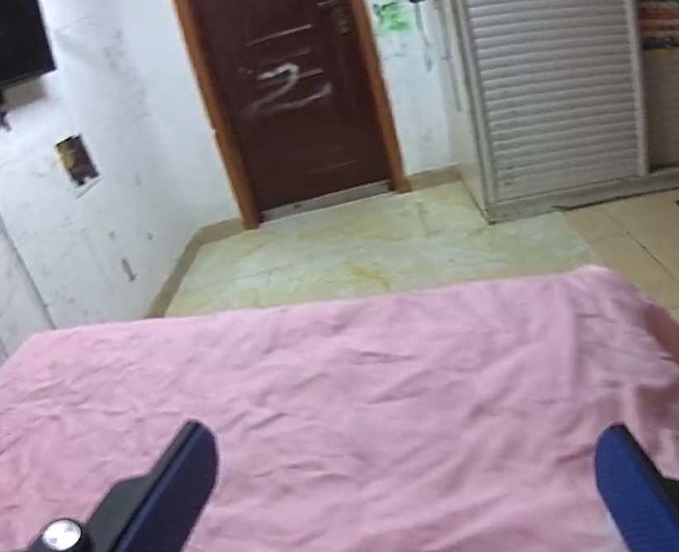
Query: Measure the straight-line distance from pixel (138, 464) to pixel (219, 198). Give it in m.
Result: about 2.57 meters
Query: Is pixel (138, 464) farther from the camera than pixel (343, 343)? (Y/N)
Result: N
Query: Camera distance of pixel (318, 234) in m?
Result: about 2.48 meters
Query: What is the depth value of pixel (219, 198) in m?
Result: about 2.74 meters
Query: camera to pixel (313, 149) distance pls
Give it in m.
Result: about 2.63 meters
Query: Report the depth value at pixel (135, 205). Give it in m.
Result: about 2.18 meters
